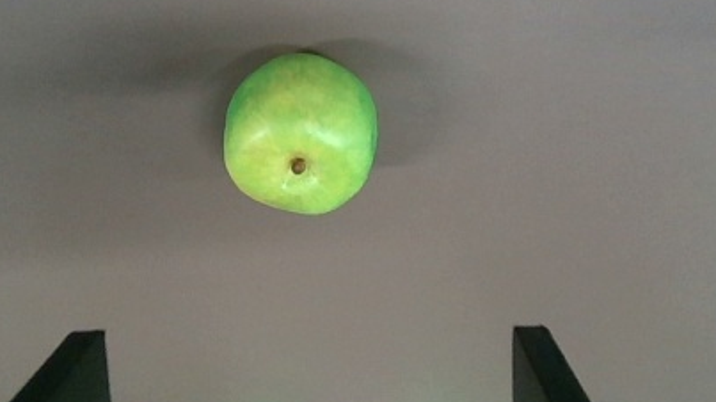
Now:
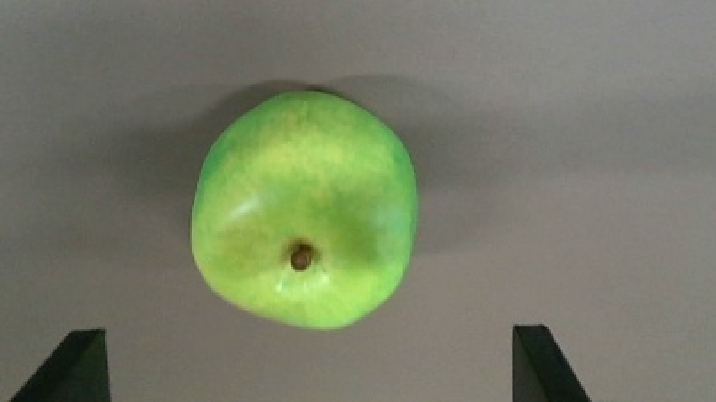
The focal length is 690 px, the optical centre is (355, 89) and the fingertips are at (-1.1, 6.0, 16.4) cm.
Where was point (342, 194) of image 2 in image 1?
[324, 124]
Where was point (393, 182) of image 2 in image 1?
[358, 115]
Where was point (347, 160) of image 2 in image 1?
[327, 102]
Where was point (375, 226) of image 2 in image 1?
[347, 145]
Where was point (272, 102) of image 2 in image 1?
[275, 61]
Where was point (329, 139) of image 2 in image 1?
[315, 88]
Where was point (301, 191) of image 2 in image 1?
[297, 122]
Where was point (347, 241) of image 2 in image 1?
[328, 154]
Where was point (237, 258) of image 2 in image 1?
[256, 167]
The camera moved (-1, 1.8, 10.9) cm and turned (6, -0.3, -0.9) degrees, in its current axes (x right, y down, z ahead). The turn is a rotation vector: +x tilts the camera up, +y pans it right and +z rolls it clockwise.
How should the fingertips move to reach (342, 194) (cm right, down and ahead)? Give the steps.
In image 1: (324, 124)
Lens distortion: small, but the parallax is too slight for a reliable depth
Depth by eye ≈ 21.2 cm
Right of the camera = (x - centre x) × depth / focal length = (342 - 355) × 21.2 / 690 = -0.4 cm
Down from the camera = (y - centre y) × depth / focal length = (194 - 89) × 21.2 / 690 = 3.2 cm
Offset = (right, down, depth) - fingertips = (-0.4, 3.2, 21.2) - (-1.1, 6.0, 16.4) = (0.7, -2.8, 4.8) cm
If I closed now, would that point be between the fingertips? no
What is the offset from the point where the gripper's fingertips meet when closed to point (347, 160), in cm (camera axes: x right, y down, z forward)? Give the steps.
In image 1: (327, 102)
Lens distortion: small, but the parallax is too slight for a reliable depth
Depth by eye ≈ 21.6 cm
Right of the camera = (x - centre x) × depth / focal length = (347 - 355) × 21.6 / 690 = -0.3 cm
Down from the camera = (y - centre y) × depth / focal length = (160 - 89) × 21.6 / 690 = 2.2 cm
Offset = (right, down, depth) - fingertips = (-0.3, 2.2, 21.6) - (-1.1, 6.0, 16.4) = (0.8, -3.8, 5.2) cm
If I closed now, would that point be between the fingertips? no
